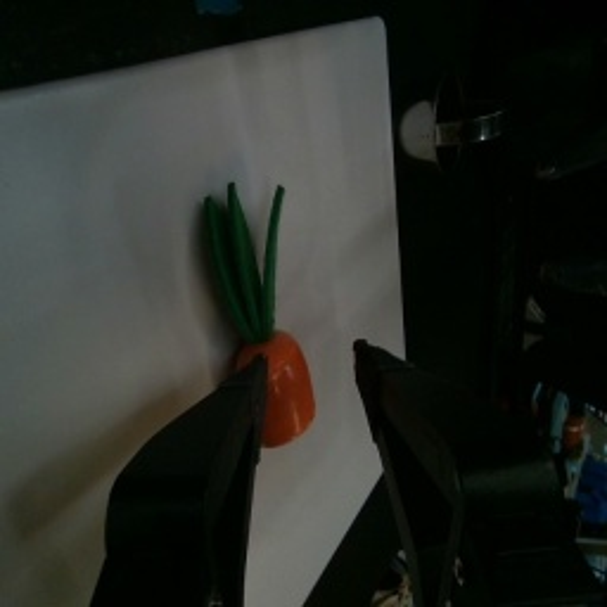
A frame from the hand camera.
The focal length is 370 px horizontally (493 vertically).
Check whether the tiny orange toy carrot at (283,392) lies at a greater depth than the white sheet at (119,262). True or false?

True

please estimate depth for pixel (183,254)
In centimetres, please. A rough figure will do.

Maybe 17 centimetres.

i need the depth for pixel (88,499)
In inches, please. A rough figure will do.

Around 6 inches.

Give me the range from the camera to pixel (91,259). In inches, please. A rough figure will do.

Around 5 inches.

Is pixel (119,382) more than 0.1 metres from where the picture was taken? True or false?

True

